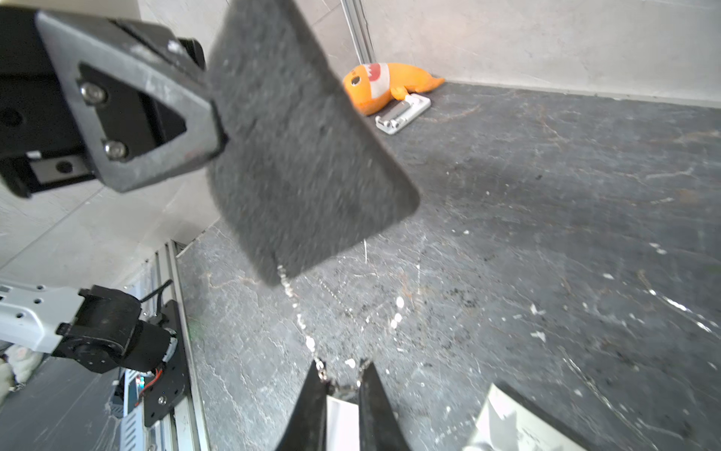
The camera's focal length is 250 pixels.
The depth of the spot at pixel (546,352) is 23.7 centimeters.
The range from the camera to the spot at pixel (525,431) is 20.6 centimeters.
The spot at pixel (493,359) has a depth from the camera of 25.0 centimeters.
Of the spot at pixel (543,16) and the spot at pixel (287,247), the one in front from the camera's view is the spot at pixel (287,247).
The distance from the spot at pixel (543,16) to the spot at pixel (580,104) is 14.1 centimeters.
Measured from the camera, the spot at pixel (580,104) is 38.1 centimeters away.
